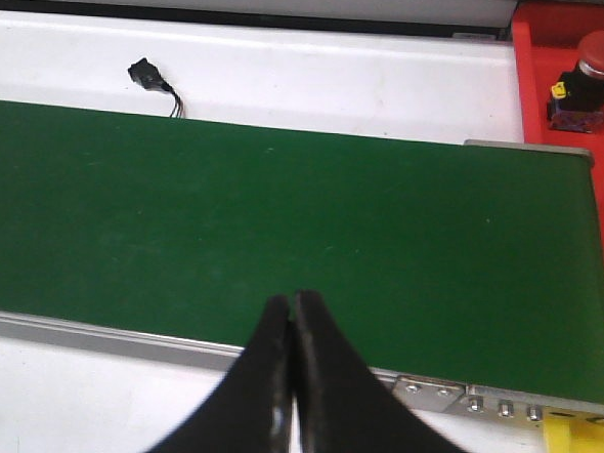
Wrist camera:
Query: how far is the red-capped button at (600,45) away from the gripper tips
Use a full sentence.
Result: The distance separating the red-capped button at (600,45) from the fingertips is 34.2cm.
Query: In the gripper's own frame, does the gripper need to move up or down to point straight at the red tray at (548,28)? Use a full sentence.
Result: In the gripper frame, the vertical direction toward the red tray at (548,28) is up.
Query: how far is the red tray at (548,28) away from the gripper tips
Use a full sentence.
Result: The distance separating the red tray at (548,28) from the fingertips is 42.5cm.
